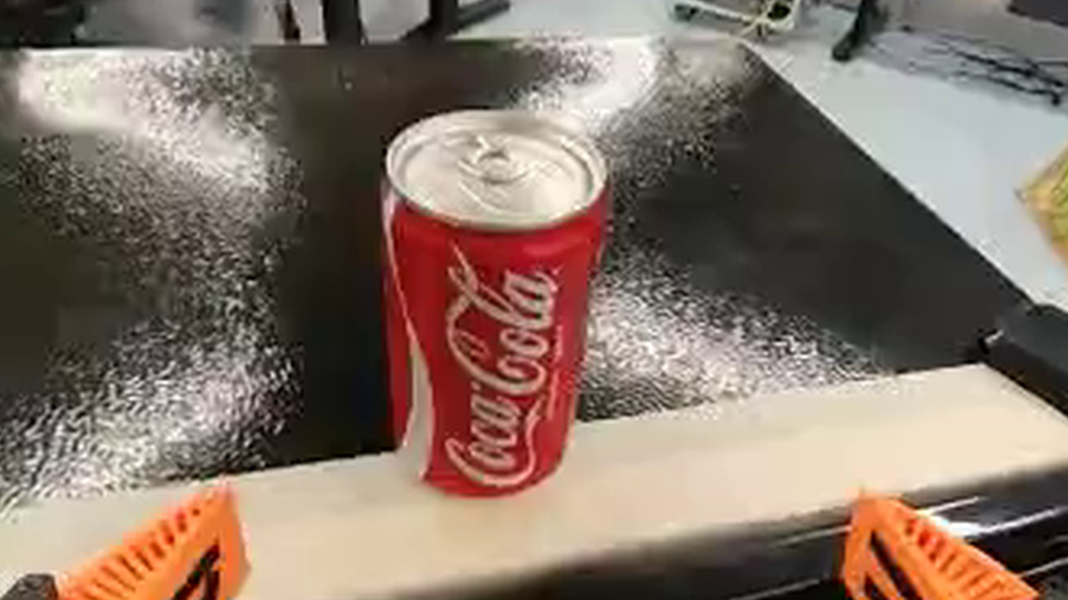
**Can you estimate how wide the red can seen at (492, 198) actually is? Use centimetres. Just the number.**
5.5

